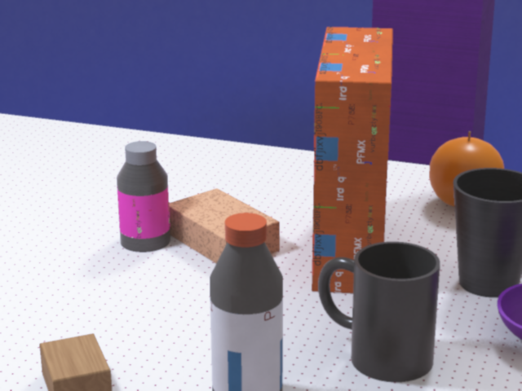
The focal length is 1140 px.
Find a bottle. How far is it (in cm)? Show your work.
Location: (246, 310)
Endpoints: (210, 301), (282, 301)
Span in pixels = 282 - 210 = 72 px
Physical span ≈ 5.3 cm
Depth = focal length · physical span / span in pixels = 1140 · 5.3 / 72 = 83.9 cm
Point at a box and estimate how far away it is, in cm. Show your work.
Location: (350, 147)
Endpoints: (314, 158), (387, 161)
Span in pixels = √((387 - 314)² + (161 - 158)²) = 73 px
Physical span ≈ 6.3 cm
Depth = focal length · physical span / span in pixels = 1140 · 6.3 / 73 = 98.4 cm
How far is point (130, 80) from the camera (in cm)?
358.2
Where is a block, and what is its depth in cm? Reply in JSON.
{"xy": [75, 365], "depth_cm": 86.5}
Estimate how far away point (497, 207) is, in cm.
97.0
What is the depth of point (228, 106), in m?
3.356
